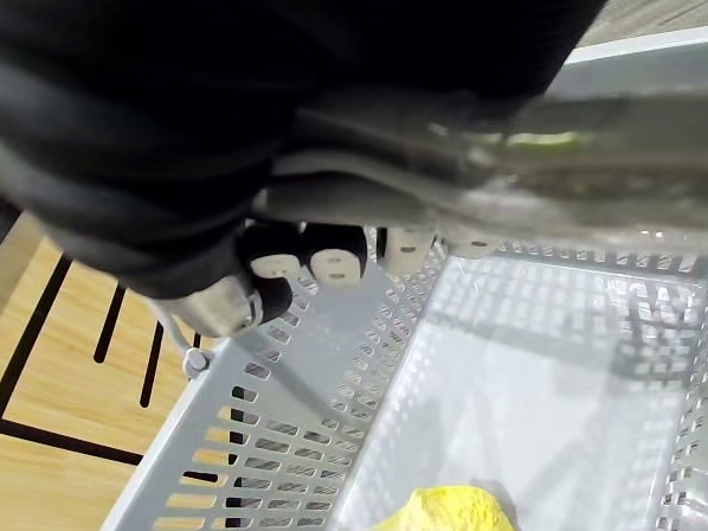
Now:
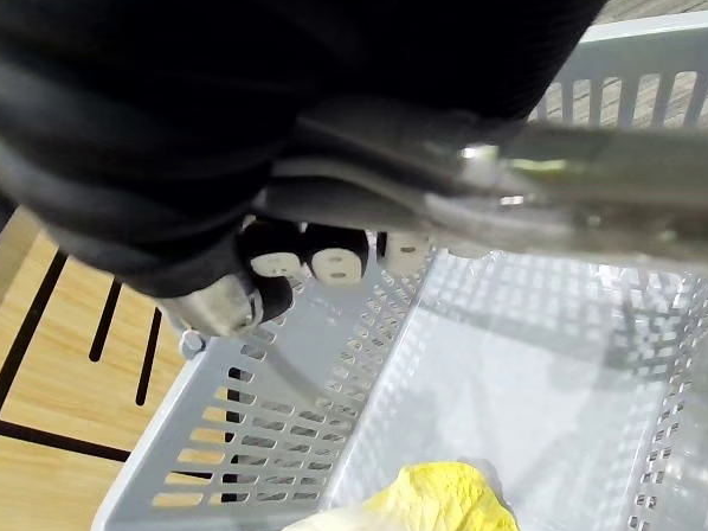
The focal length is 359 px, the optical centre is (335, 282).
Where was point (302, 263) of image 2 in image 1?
on the gripper
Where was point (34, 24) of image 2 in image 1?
on the gripper
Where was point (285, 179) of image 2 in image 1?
on the gripper
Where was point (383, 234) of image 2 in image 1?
on the gripper
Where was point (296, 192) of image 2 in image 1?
on the gripper
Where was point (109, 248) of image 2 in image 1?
on the gripper
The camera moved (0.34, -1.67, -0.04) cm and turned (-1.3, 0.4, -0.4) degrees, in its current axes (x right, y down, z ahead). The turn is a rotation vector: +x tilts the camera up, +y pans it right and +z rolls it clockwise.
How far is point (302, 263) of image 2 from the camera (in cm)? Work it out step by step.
Same point in image 1: it moves with the camera, so can't triangulate
Estimated depth ≈ 9.8 cm
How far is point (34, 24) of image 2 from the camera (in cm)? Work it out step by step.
Same point in image 1: it moves with the camera, so can't triangulate
Estimated depth ≈ 4.0 cm
